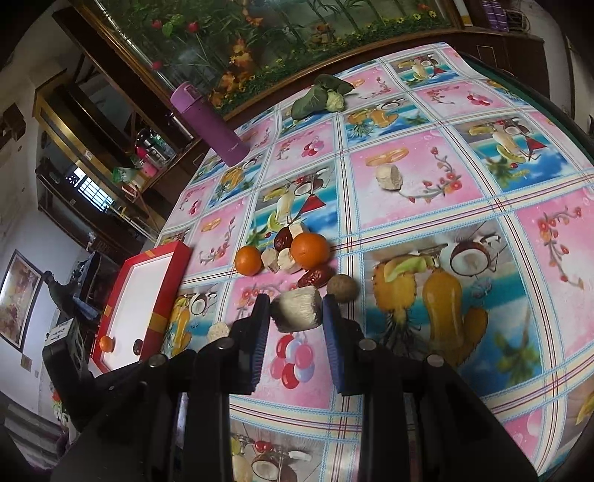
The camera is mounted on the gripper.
[request] How far are the pale chunk at [296, 309] and the surface at [460, 352] from each other, in cm? Return JSON.
[reply] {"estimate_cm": 10.4}
[request] how far between the surface at [301, 118] and the surface at [397, 181]
I need it in cm. Return JSON.
[reply] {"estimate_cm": 32.4}
[request] Quick check: how far is the surface at [331, 182] from the surface at [447, 294], in cm? Return JSON.
[reply] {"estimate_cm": 17.4}
[request] How far does the surface at [397, 181] lie from the point of view of this shot, in cm? Return JSON.
[reply] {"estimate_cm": 19.1}
[request] Depth reading at the pale chunk at [296, 309], in cm? Return JSON.
[reply] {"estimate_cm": 11.9}
